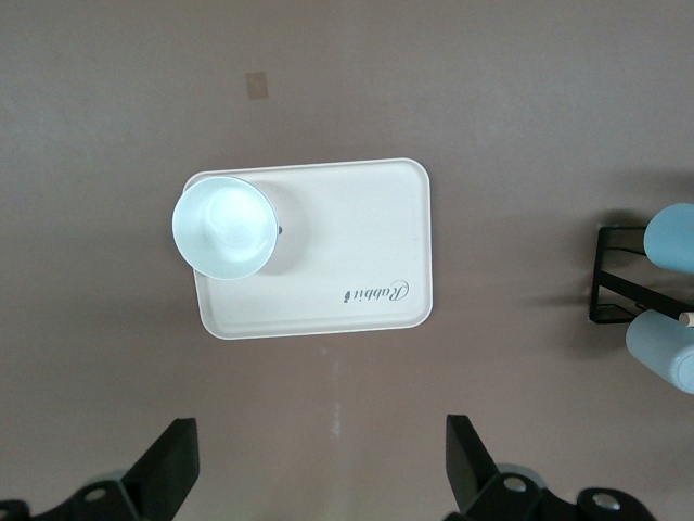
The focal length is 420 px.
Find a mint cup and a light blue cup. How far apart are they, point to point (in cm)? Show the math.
Mint cup: pixel (225, 227), depth: about 51.7 cm
Light blue cup: pixel (668, 239), depth: about 42.8 cm
Difference in the image plane: about 48.2 cm
Depth difference = 51.7 - 42.8 = 8.9 cm
Total distance = sqrt(difference in the image plane^2 + depth difference^2) = sqrt(48.2^2 + 8.9^2) = 49.0 cm
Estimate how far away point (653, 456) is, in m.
0.621
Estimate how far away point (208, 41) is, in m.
0.482
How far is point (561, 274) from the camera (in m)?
0.556
